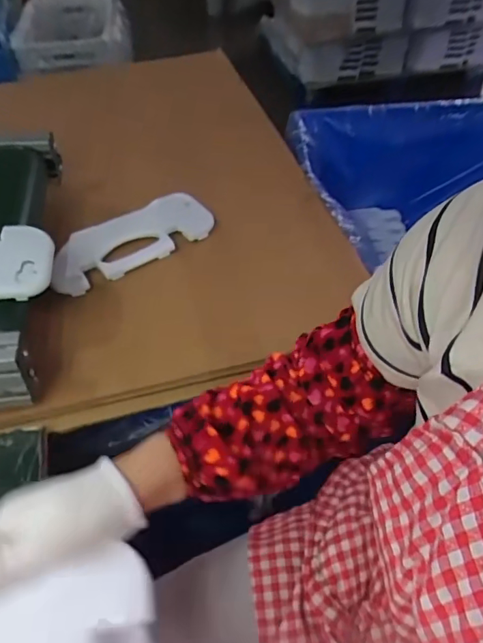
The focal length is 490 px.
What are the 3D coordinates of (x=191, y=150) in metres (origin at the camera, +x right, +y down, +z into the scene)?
(-0.165, -0.565, 1.602)

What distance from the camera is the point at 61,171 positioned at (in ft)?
2.690

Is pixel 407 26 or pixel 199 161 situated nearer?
pixel 199 161

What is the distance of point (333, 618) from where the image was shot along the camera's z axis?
0.389 m

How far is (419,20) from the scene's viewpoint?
227.8 cm

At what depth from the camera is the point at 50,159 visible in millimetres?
794

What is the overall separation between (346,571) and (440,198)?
1.026 metres

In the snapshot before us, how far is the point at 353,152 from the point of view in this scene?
107.6 cm

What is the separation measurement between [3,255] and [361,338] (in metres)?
0.441

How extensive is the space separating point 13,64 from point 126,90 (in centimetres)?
64.5

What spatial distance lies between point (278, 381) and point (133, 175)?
58.48 inches

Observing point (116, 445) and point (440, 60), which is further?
point (440, 60)

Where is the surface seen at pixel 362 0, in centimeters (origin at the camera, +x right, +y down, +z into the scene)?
(57.4, -152.5, 230.5)

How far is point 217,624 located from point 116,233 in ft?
1.763

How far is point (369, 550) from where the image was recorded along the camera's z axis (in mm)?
427

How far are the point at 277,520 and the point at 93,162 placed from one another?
4.796 ft

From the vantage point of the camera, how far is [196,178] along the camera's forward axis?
171.9 cm

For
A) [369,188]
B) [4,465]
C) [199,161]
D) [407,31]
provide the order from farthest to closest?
[407,31] > [199,161] > [369,188] > [4,465]

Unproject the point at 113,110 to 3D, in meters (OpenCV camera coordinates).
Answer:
(-0.381, -0.629, 1.447)

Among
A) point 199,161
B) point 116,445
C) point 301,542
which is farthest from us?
point 199,161

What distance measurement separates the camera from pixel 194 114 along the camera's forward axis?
1466 mm

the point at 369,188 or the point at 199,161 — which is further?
the point at 199,161

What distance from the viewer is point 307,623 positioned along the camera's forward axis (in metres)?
0.404
